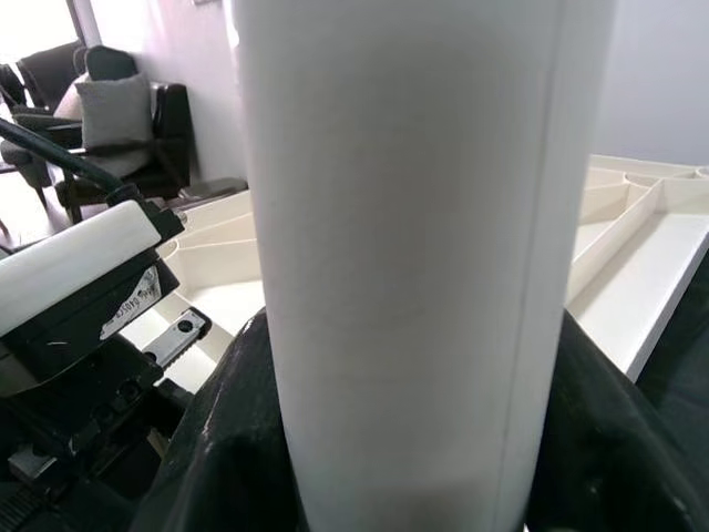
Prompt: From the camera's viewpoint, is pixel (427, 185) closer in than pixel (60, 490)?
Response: yes

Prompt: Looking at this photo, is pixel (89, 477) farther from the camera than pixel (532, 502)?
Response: yes

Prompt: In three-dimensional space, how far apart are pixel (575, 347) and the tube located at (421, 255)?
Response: around 30 mm

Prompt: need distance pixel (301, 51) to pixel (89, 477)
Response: around 149 mm

